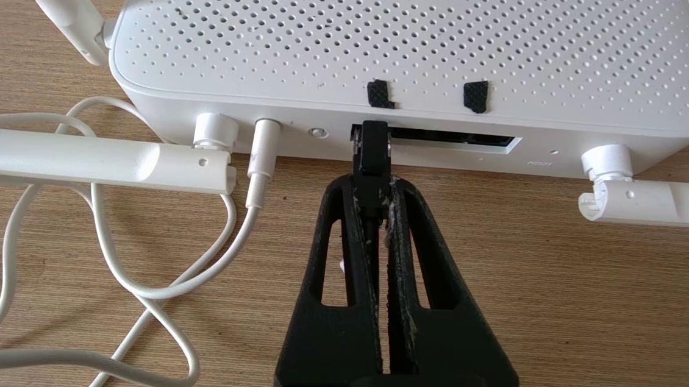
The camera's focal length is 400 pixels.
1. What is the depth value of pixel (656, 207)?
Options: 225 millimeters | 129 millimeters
129 millimeters
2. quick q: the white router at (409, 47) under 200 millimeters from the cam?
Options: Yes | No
Yes
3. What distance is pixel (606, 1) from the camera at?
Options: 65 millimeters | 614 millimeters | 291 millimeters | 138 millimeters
138 millimeters
